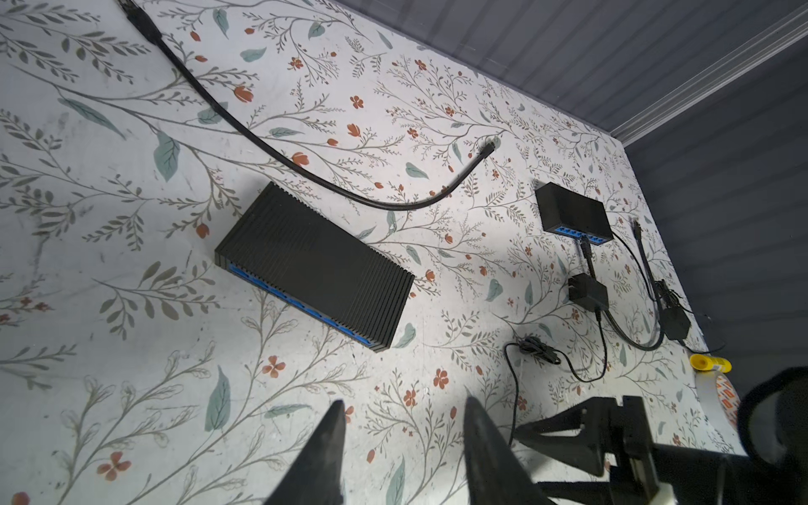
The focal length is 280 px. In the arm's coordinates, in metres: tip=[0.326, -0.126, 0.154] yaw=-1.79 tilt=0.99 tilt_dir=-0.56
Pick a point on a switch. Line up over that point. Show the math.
Switch: at (314, 266)
Going straight down, the gripper lands at: (312, 406)
Error right in the image: about -0.016 m
Error up in the image: about 0.089 m
Image right, in the arm's axes = (cos(yaw), sin(yaw)) = (cos(-1.79), sin(-1.79)) = (-0.217, -0.976)
Image up, in the arm's axes = (-sin(yaw), cos(yaw)) = (0.976, -0.217)
Move = error right * image right + error up * image up = -0.016 * (-0.217, -0.976) + 0.089 * (0.976, -0.217) = (0.090, -0.004) m
Goal = tip + move = (0.326, -0.126) + (0.090, -0.004) = (0.416, -0.130) m
Length of the move = sqrt(0.090^2 + (-0.004)^2) = 0.090 m
Lined up already (within 0.02 m)? 0.090 >= 0.02, so no
